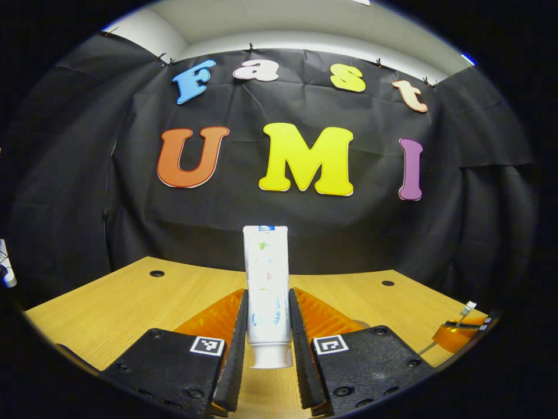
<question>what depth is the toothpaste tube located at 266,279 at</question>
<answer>11.8 cm</answer>
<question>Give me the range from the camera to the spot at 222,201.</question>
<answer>61.6 cm</answer>
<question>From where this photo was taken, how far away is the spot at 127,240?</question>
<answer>57.4 cm</answer>
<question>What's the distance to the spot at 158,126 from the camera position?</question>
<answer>58.3 cm</answer>
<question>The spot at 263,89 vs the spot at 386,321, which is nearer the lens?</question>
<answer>the spot at 386,321</answer>
